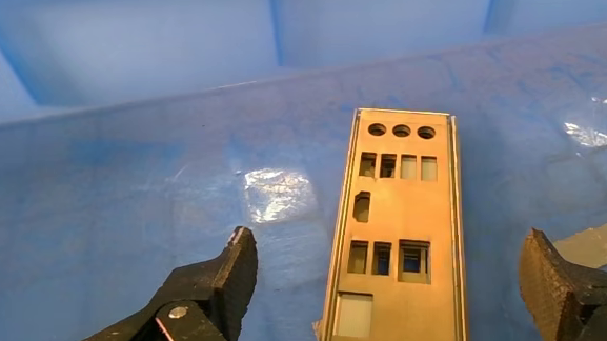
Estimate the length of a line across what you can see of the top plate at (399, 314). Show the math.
True size: about 4.8 cm
Edges: (329, 272), (463, 273)
Apparent size = sqrt((463 - 329)^2 + (273 - 272)^2) = 134 px
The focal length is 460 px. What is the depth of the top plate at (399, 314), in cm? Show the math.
Distance = focal length * true size / apparent size = 460 * 4.8 / 134 = 16.5 cm
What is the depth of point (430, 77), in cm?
25.7
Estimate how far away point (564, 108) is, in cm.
24.1
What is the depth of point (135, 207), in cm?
20.0
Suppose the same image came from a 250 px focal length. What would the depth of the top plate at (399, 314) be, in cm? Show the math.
Distance = focal length * true size / apparent size = 250 * 4.8 / 134 = 9.0 cm
